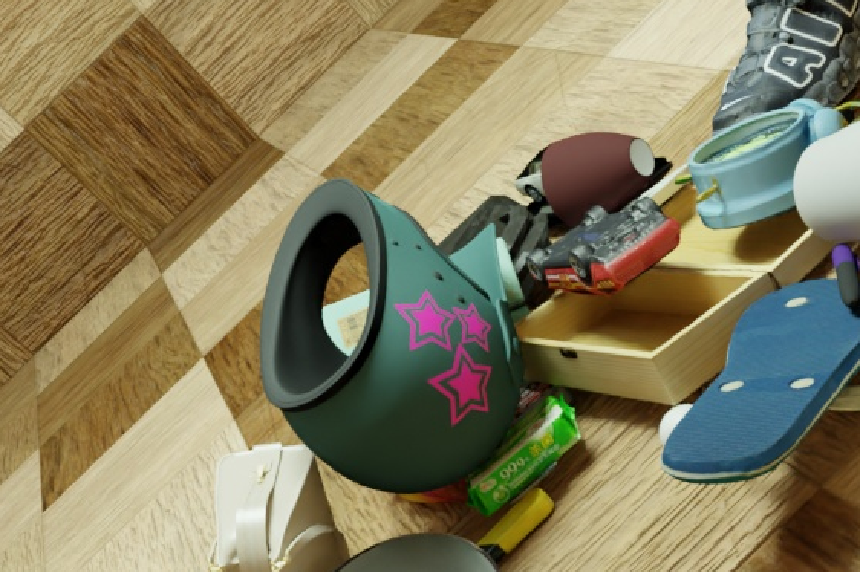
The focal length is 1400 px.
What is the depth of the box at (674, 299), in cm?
116.0
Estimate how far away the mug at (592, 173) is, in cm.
132.8
